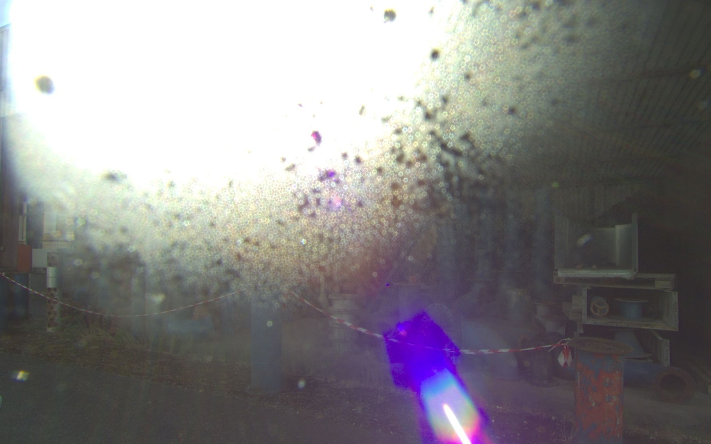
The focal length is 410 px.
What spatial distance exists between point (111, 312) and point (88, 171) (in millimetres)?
16003

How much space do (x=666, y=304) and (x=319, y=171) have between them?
1399 centimetres

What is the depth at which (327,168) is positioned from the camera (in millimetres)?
16798

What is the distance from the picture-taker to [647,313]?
467 centimetres

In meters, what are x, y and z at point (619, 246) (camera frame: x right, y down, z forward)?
(3.88, 0.35, 5.92)

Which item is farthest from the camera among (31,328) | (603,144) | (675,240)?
(603,144)

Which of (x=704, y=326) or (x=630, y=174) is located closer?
(x=704, y=326)

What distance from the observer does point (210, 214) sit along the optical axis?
46.8 ft

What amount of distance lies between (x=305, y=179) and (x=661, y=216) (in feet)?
44.2

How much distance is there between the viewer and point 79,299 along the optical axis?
7449mm

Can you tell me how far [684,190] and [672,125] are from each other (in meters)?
7.13

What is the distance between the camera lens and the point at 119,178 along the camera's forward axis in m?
20.3

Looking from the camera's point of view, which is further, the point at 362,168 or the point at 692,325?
the point at 362,168

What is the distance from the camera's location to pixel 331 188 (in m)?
20.0

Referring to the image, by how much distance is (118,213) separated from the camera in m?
12.2

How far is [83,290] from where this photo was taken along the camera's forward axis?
7478 mm

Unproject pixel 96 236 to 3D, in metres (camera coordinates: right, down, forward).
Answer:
(-6.83, 0.38, 10.84)

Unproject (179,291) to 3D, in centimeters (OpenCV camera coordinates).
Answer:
(-297, 113, 690)

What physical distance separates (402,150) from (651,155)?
7.87 metres

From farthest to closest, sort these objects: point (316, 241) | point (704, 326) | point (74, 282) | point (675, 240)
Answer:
point (316, 241) → point (74, 282) → point (675, 240) → point (704, 326)

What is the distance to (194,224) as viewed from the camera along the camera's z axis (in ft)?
23.2

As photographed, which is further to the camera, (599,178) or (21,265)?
(599,178)

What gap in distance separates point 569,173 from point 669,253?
369 inches
